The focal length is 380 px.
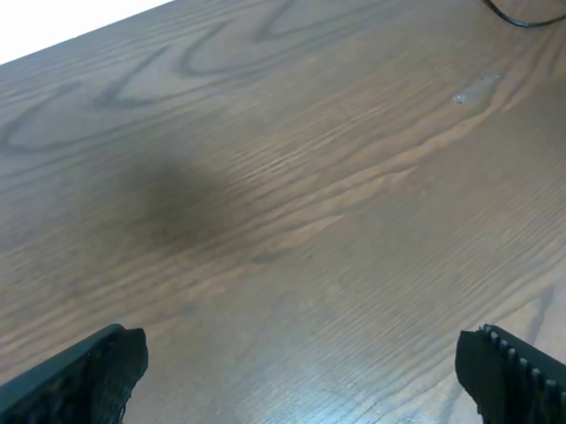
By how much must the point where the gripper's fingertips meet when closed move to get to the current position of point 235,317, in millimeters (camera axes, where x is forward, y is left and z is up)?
(255, 47, -62)

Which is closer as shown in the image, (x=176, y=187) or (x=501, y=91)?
(x=176, y=187)

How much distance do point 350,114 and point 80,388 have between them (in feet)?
1.363

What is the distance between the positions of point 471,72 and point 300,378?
0.420 meters

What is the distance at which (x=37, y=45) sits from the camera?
0.445 m

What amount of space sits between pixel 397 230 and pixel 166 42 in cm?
34.7

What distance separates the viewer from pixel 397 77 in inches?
18.30

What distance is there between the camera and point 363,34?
1.601 ft

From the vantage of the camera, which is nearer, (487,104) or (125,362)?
(125,362)

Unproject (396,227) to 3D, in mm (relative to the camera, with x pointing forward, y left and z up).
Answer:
(390, -118, -16)

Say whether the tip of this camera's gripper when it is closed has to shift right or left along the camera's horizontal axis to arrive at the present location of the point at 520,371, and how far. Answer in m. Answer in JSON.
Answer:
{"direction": "right", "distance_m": 0.040}

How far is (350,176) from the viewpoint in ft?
1.344

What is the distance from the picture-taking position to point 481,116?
449 mm

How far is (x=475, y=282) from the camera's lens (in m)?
0.372

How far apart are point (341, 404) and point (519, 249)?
0.798 ft

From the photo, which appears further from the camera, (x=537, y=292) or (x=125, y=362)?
(x=537, y=292)

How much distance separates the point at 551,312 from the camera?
0.364 meters

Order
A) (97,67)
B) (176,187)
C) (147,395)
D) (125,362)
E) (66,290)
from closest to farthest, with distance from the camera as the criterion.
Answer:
1. (125,362)
2. (147,395)
3. (66,290)
4. (176,187)
5. (97,67)

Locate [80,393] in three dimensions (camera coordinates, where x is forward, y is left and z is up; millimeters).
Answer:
(66, 34, -31)

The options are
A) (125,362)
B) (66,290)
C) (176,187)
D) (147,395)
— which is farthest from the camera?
(176,187)

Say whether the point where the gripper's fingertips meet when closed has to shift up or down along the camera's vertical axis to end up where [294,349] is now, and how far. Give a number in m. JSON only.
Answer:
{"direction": "down", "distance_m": 0.089}

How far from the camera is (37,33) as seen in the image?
1.425 ft

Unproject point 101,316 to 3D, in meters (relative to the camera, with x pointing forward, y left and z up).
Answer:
(0.345, 0.159, -0.092)

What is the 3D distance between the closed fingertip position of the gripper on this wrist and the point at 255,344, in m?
0.262

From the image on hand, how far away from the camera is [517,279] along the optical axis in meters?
0.375

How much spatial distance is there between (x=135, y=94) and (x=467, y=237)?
1.289 ft

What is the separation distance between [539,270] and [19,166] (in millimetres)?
540
